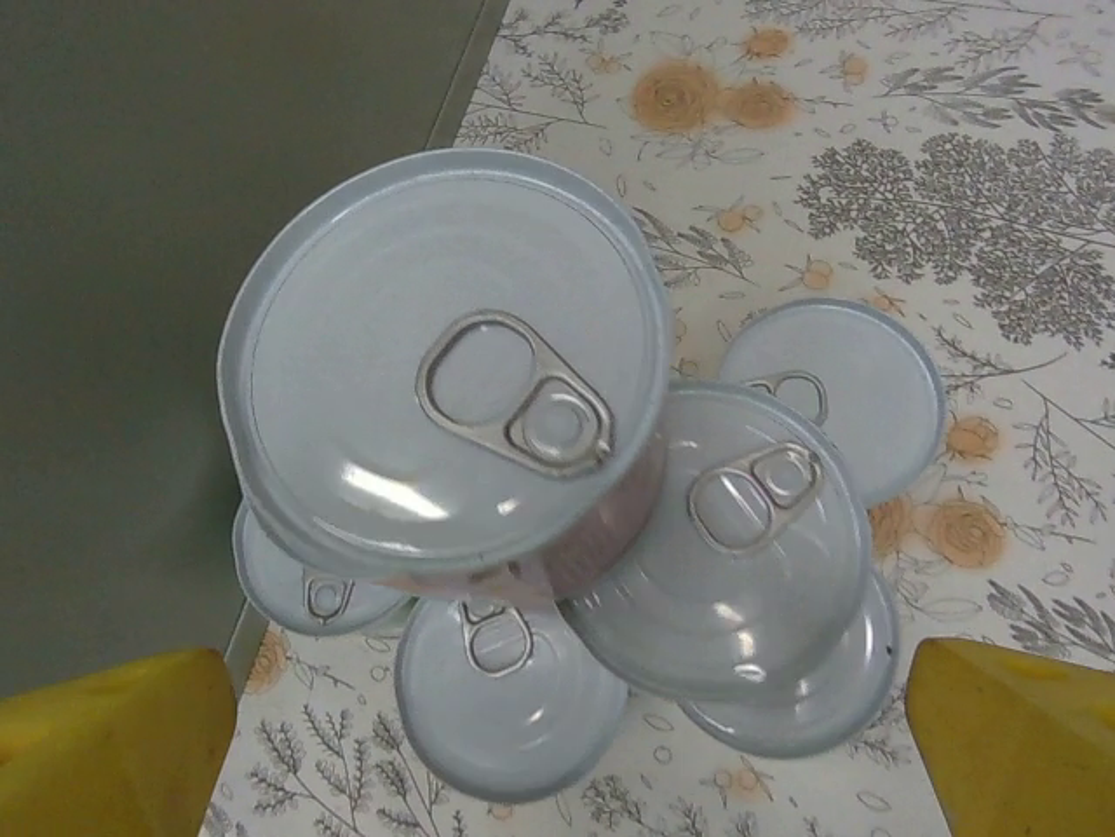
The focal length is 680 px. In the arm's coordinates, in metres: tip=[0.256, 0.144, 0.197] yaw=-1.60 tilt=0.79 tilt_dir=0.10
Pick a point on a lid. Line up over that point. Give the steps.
Lid: pixel (838, 361)
Going straight down, the gripper lands at: (604, 670)
Error right in the image ~ 0.078 m
Error up in the image ~ 0.096 m
Image right, in the arm's axes = (cos(yaw), sin(yaw)) = (cos(-1.60), sin(-1.60)) = (-0.029, -1.000)
Image up, in the arm's axes = (-sin(yaw), cos(yaw)) = (1.000, -0.029)
Move = error right * image right + error up * image up = 0.078 * (-0.029, -1.000) + 0.096 * (1.000, -0.029) = (0.094, -0.081) m
Goal = tip + move = (0.256, 0.144) + (0.094, -0.081) = (0.350, 0.063) m
Length of the move = sqrt(0.094**2 + (-0.081)**2) = 0.124 m
Already lined up (within 0.02 m)? 0.124 >= 0.02, so no
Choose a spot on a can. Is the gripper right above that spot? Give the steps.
Can: pixel (446, 344)
Going straight down, the gripper lands at: (604, 670)
Error right in the image ~ -0.018 m
Error up in the image ~ 0.050 m
Image right, in the arm's axes = (cos(yaw), sin(yaw)) = (cos(-1.60), sin(-1.60)) = (-0.029, -1.000)
Image up, in the arm's axes = (-sin(yaw), cos(yaw)) = (1.000, -0.029)
Move = error right * image right + error up * image up = -0.018 * (-0.029, -1.000) + 0.050 * (1.000, -0.029) = (0.051, 0.017) m
Goal = tip + move = (0.256, 0.144) + (0.051, 0.017) = (0.307, 0.161) m
Length of the move = sqrt(0.051**2 + 0.017**2) = 0.054 m
Lined up (within 0.02 m)? 0.054 >= 0.02, so no
